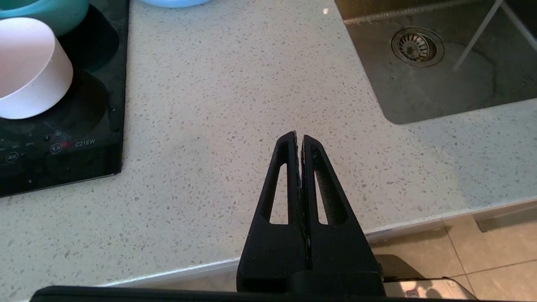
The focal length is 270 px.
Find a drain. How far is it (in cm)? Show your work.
Pixel: (416, 43)
Opposite edges: (392, 47), (444, 47)
Size in pixels = 444 − 392 = 52 px
Actual size ≈ 6.3 cm
Distance from the camera = focal length × actual size ÷ size in pixels = 270 × 6.3 ÷ 52 = 32.7 cm
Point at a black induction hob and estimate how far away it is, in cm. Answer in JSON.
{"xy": [60, 145], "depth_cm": 29.8}
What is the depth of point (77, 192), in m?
0.28
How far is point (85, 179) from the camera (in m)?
0.28
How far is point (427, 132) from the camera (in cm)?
28.4
